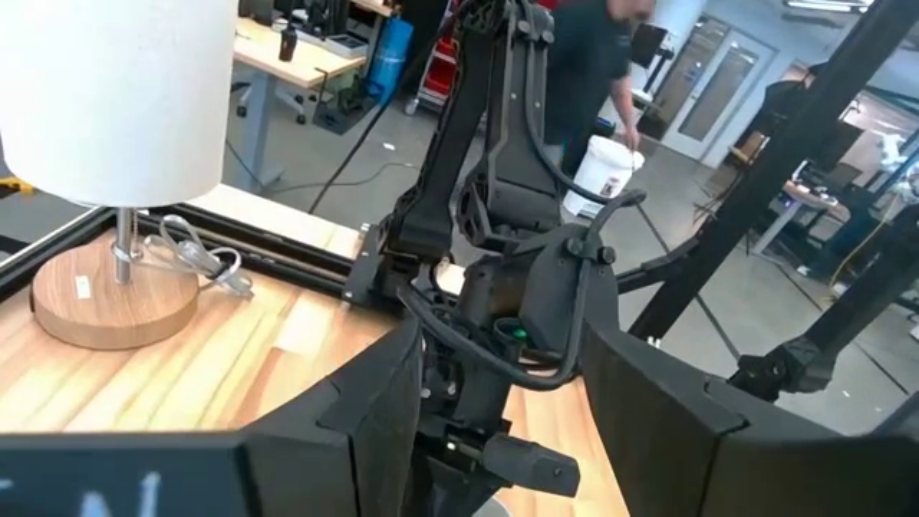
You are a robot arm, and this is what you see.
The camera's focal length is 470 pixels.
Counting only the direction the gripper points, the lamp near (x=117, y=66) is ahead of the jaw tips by 9.9 inches.
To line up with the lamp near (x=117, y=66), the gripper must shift left.
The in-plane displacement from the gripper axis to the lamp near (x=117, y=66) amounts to 10.0 inches to the left and 2.9 inches up.
